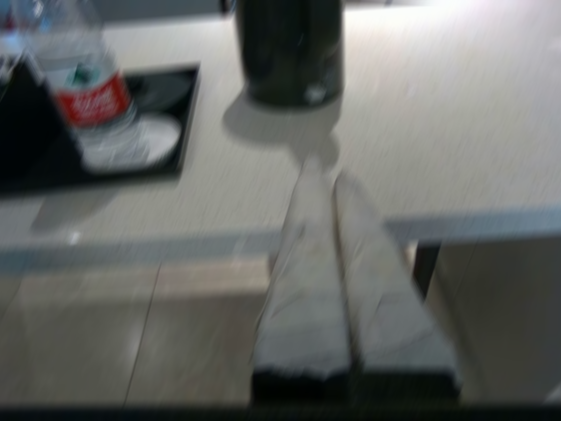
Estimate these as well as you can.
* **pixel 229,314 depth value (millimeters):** 1242
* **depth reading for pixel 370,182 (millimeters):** 322
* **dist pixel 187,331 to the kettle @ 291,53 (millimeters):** 1039
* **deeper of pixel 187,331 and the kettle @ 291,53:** pixel 187,331
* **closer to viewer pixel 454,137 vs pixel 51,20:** pixel 51,20
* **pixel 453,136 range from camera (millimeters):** 355
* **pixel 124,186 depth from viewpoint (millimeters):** 361
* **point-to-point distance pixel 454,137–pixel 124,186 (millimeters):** 318
